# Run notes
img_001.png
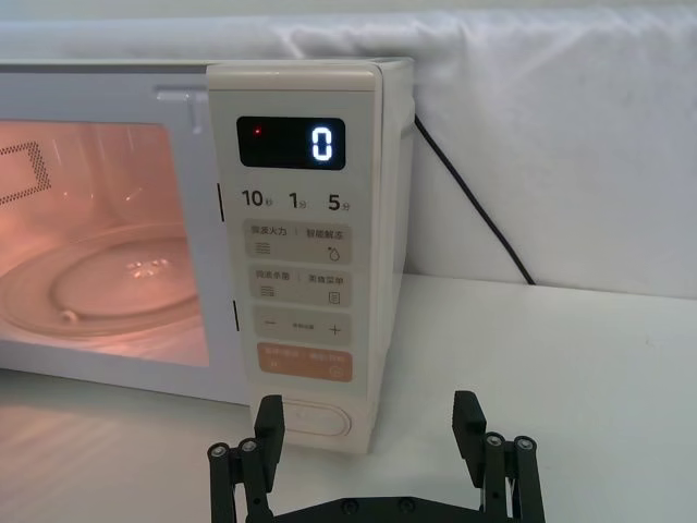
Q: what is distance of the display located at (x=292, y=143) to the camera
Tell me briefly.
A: Around 201 mm.
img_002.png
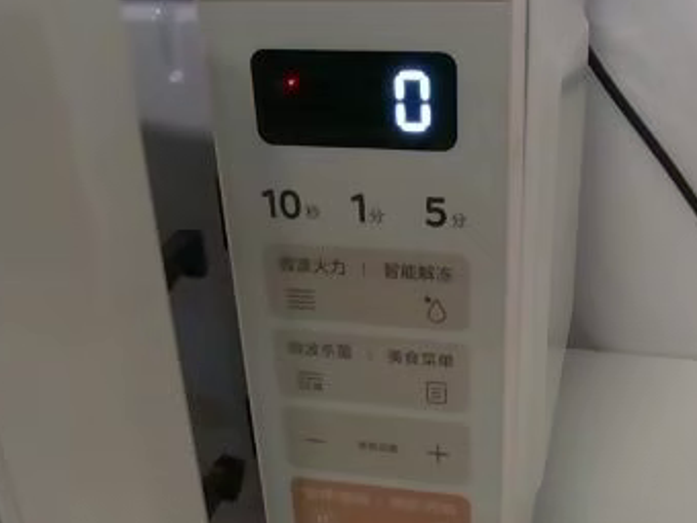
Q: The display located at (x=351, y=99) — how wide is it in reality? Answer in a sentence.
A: That'd be about 23 mm.
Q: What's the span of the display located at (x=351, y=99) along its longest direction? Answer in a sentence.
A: It comes to about 52 mm.
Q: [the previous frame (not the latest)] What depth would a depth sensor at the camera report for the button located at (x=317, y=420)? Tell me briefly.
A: Looks like 280 mm.
